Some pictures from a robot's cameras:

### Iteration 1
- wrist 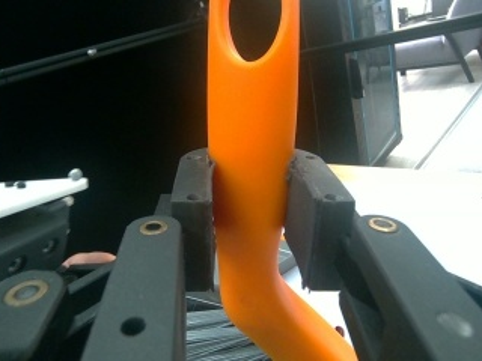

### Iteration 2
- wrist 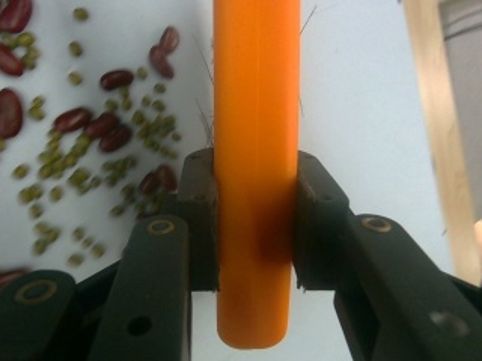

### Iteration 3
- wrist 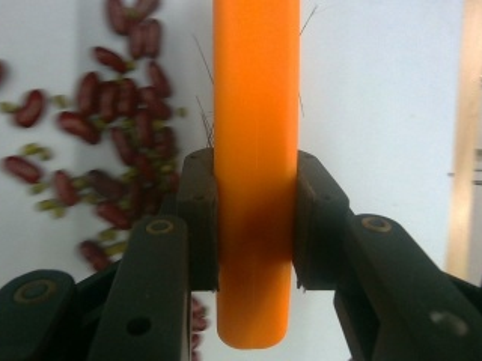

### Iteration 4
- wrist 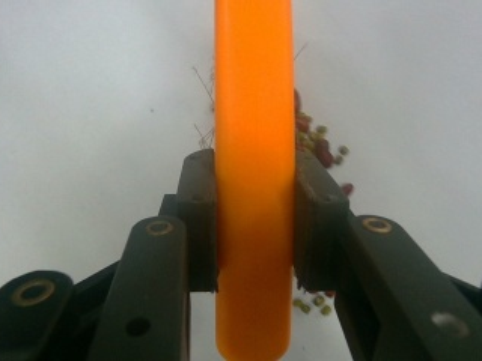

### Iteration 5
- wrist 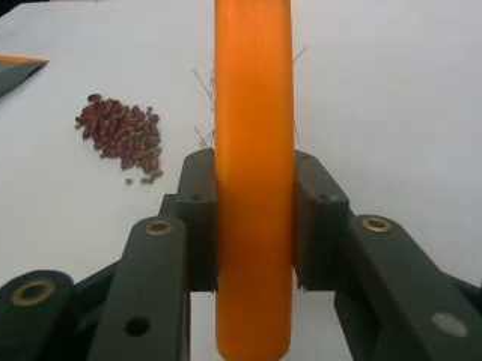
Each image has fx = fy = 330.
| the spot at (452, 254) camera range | 6.6 in |
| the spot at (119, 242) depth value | 8.3 in |
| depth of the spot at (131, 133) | 10.9 in |
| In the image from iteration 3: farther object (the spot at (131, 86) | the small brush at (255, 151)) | the spot at (131, 86) |
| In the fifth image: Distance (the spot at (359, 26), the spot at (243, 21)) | 11.0 in |
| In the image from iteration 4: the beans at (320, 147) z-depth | 7.1 in |
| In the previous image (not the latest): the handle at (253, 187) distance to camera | 3.3 in |
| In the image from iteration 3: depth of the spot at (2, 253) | 4.4 in |
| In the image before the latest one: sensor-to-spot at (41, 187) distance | 7.5 in |
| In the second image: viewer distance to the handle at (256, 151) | 2.9 in |
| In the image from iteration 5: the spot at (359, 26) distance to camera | 12.2 in |
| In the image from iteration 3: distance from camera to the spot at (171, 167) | 5.8 in |
